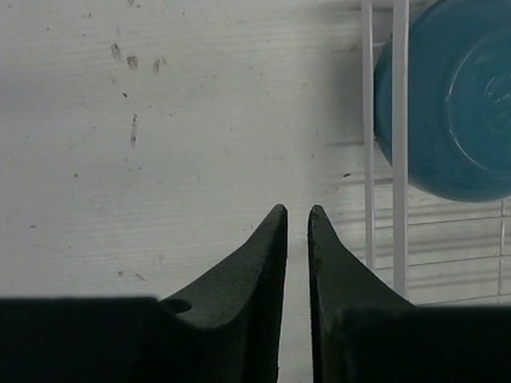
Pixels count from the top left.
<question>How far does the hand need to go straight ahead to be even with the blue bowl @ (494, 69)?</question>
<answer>Approximately 9.9 cm</answer>
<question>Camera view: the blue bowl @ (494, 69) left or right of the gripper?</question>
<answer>Right</answer>
